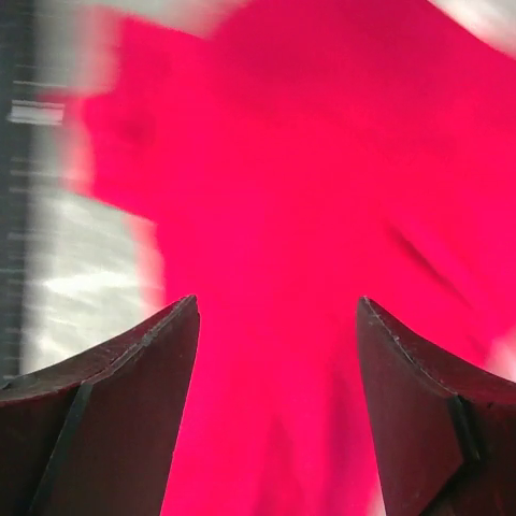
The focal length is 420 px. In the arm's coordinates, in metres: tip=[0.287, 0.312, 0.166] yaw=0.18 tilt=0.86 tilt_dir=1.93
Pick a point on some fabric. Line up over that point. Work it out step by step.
Fabric: pixel (320, 155)
Going straight down, the gripper lands at: (327, 275)
Offset right in the image ~ -0.005 m
Offset up in the image ~ 0.082 m
Image right, in the arm's axes = (cos(yaw), sin(yaw)) = (cos(0.18), sin(0.18)) = (0.984, 0.179)
Image up, in the arm's axes = (-sin(yaw), cos(yaw)) = (-0.179, 0.984)
Move = offset right * image right + offset up * image up = -0.005 * (0.984, 0.179) + 0.082 * (-0.179, 0.984) = (-0.020, 0.080) m
Goal = tip + move = (0.287, 0.312) + (-0.020, 0.080) = (0.267, 0.392) m
Distance to move = sqrt((-0.020)**2 + 0.080**2) = 0.082 m
Lined up to begin with (within 0.02 m)? 0.082 >= 0.02, so no
